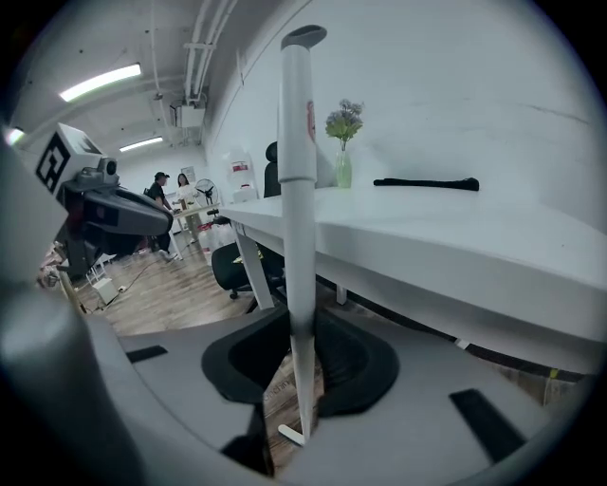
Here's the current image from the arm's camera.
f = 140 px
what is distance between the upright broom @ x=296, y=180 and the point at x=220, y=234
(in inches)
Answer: 82.3 in.
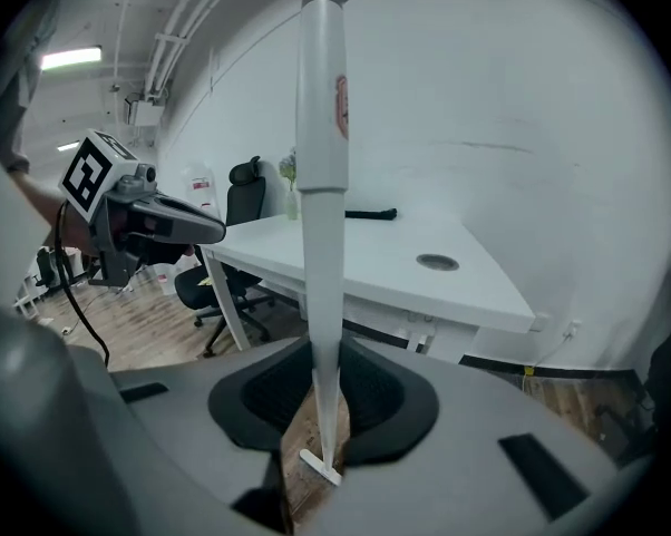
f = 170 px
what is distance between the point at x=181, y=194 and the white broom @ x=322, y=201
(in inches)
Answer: 138.9 in.
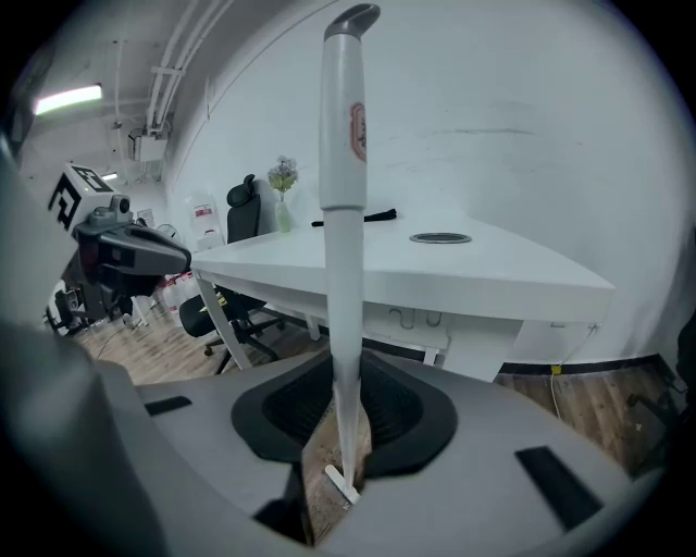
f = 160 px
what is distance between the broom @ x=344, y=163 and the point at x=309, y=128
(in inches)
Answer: 35.3 in.
